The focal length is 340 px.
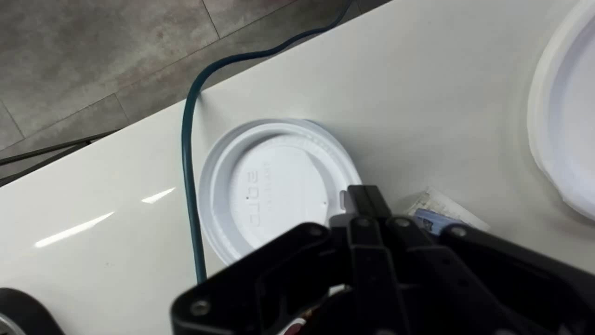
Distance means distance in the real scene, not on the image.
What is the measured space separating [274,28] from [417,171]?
98.8 cm

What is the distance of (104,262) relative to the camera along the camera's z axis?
1.335ft

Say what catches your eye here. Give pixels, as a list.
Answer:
- styrofoam cup lid [279, 190]

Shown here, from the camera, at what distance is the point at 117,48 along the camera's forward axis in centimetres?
126.3

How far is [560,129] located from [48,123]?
1677 mm

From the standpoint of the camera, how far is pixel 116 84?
130.8 centimetres

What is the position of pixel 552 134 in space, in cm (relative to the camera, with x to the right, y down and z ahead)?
(21.1, -2.9, 28.4)

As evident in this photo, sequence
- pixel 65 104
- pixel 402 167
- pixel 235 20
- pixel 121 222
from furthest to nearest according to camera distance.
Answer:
1. pixel 65 104
2. pixel 235 20
3. pixel 121 222
4. pixel 402 167

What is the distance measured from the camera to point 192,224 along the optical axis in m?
0.304

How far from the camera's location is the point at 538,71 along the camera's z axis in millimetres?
270

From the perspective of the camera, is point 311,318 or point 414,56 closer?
point 311,318

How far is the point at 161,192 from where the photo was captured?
370mm

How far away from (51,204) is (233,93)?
0.262 meters

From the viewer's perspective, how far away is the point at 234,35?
1190mm

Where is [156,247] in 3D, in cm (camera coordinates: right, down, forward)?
(-16.4, 8.9, 39.0)

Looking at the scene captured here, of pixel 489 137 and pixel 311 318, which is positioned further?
pixel 489 137

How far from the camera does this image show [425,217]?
27.7 cm

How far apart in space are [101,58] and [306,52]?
127.0 cm
